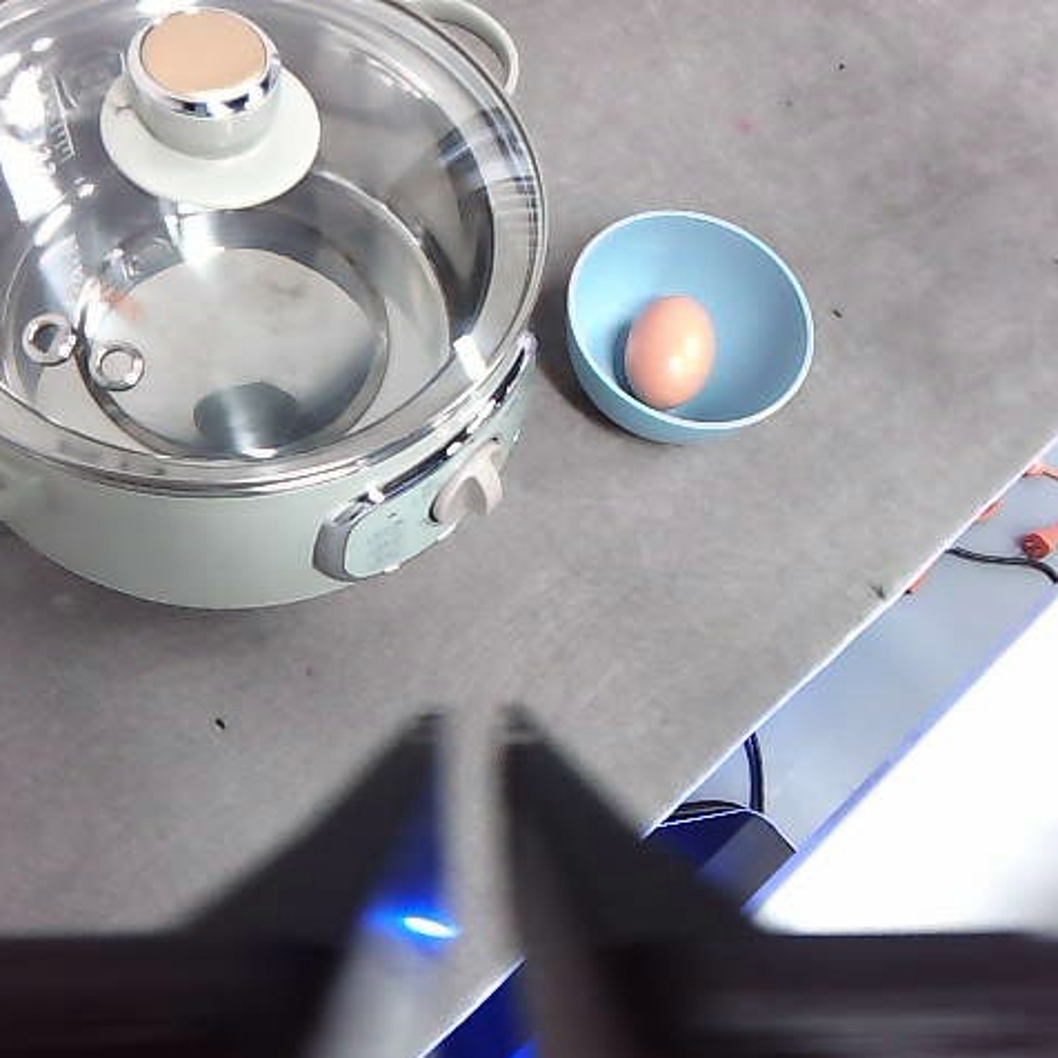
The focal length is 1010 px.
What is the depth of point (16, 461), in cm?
32.8
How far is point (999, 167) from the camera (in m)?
0.613
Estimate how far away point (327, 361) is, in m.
0.468
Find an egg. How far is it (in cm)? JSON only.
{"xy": [672, 347], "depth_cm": 47.6}
